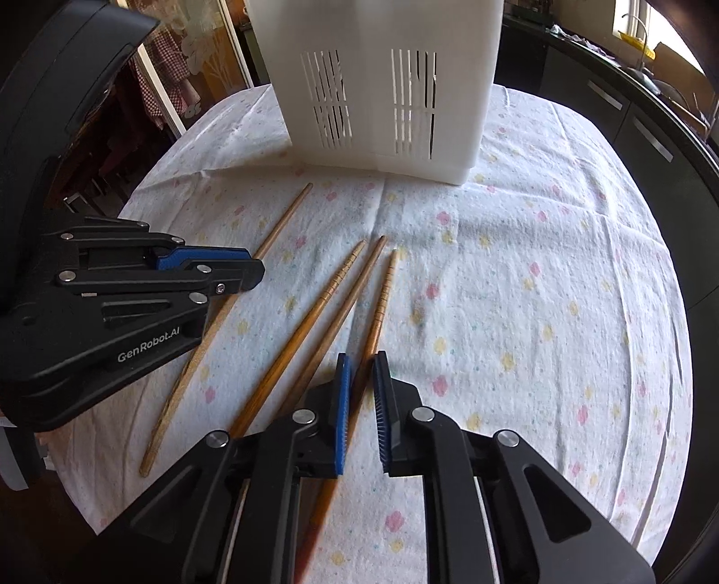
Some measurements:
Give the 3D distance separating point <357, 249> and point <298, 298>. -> Estimated: 4.4 centimeters.
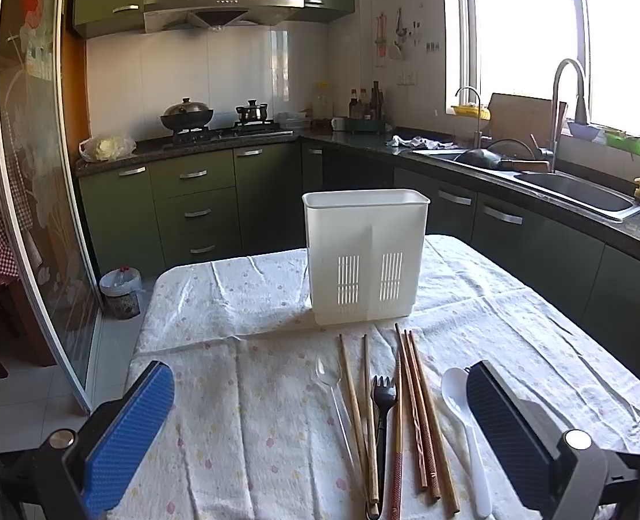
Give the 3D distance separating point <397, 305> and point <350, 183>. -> Estimated: 119.1 centimeters.
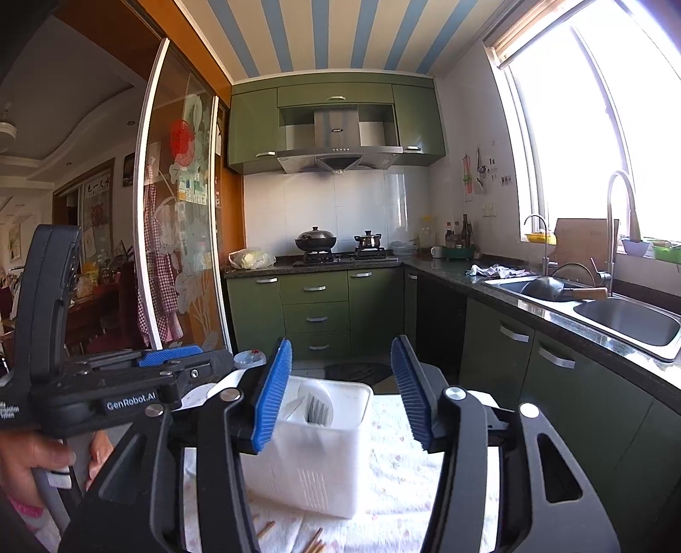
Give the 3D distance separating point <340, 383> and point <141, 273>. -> Estimated: 104.3 centimeters.
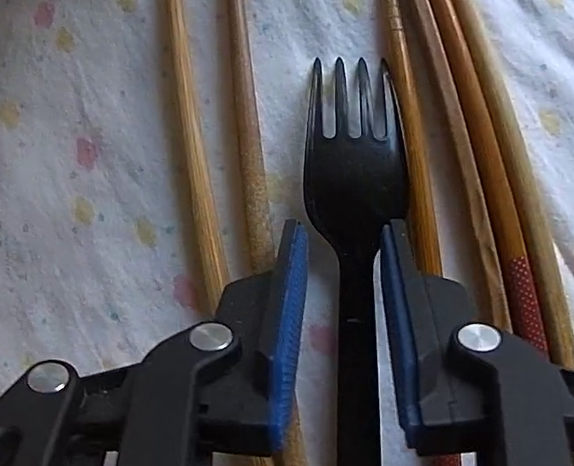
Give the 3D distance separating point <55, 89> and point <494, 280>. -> Estimated: 13.9 centimeters.
